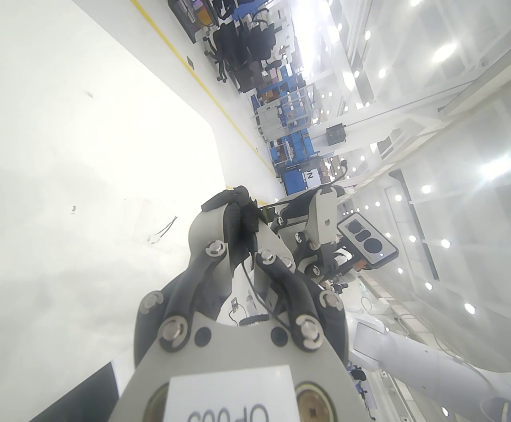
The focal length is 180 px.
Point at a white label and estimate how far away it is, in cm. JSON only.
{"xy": [260, 395], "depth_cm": 4.8}
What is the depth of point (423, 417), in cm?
382.4
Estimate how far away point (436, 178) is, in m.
4.20
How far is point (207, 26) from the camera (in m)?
2.37
